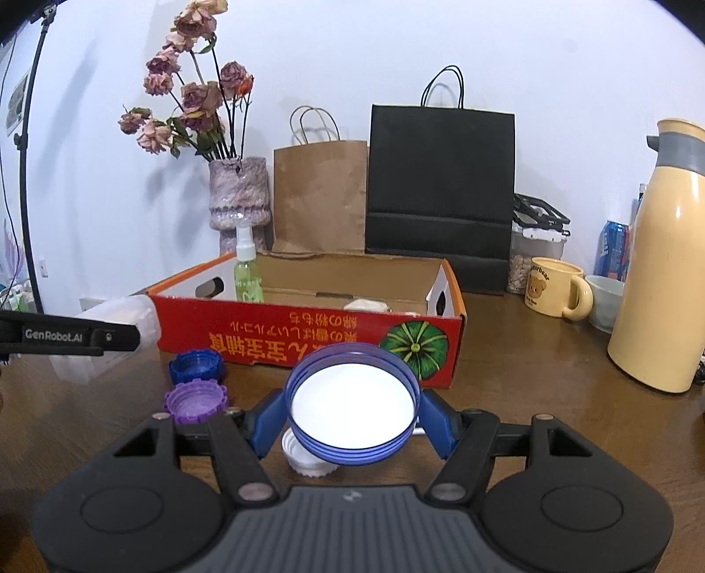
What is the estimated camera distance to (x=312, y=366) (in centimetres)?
15.9

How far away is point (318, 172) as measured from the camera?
1.966 feet

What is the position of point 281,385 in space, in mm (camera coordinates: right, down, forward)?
(-65, 60, 289)

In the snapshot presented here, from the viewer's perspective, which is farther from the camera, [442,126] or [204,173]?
[204,173]

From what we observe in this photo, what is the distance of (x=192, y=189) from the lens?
734 millimetres

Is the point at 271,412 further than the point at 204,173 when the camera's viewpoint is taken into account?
No

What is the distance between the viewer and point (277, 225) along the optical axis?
67.2 cm

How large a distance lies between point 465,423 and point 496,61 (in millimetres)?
726

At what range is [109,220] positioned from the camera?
0.836 metres

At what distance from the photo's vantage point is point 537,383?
289mm

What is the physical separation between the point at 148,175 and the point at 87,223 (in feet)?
1.336

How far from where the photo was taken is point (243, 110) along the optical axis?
24.68 inches

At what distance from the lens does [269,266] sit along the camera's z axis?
0.520 m

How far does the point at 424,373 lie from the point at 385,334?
51mm

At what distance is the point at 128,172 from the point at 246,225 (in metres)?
0.778

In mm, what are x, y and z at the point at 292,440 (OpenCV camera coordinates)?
(-40, 80, 203)

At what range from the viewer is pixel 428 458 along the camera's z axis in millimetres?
209

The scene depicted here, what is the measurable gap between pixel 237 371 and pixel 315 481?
15.9cm

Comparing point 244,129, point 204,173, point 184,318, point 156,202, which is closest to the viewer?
point 184,318

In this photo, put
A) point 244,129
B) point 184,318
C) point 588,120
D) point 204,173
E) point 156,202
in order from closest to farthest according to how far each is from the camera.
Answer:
point 184,318 < point 588,120 < point 244,129 < point 204,173 < point 156,202

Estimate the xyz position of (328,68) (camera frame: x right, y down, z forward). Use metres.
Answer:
(-0.055, -0.542, 0.555)

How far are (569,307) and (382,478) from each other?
0.430 metres

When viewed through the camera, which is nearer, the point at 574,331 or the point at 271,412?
the point at 271,412
